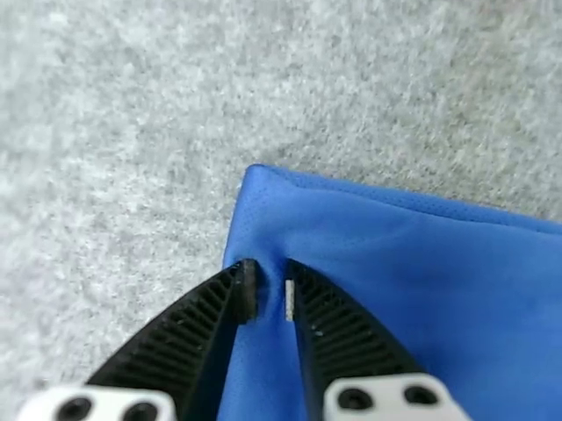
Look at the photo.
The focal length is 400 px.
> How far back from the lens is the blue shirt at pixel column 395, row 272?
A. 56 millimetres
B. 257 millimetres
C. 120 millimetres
C
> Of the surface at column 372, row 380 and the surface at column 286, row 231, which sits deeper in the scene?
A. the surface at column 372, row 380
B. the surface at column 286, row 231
B
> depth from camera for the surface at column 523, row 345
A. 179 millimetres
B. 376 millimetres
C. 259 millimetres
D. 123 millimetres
D
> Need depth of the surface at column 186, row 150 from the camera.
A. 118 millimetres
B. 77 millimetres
A
